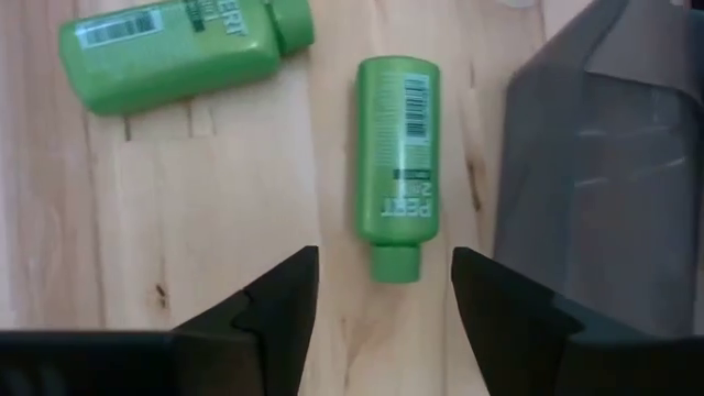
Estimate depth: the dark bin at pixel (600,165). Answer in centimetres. It's roughly 18.4 cm from the lens.
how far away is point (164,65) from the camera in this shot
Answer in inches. 5.6 in.
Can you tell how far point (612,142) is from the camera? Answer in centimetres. I'd estimate 18.6 cm.
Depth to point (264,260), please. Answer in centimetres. I'd estimate 16.1 cm.
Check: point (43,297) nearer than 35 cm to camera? yes
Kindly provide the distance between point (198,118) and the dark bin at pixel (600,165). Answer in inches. Estimated: 7.9 in.
